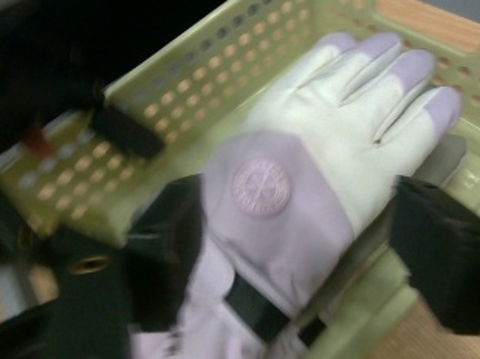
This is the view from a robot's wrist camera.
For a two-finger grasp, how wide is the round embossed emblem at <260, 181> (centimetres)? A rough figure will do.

I'd estimate 3 cm.

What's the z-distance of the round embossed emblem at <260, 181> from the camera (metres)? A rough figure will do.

About 0.16 m.

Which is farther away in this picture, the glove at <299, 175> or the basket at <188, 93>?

the basket

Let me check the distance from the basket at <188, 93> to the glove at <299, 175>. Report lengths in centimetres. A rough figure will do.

It comes to 13 cm.

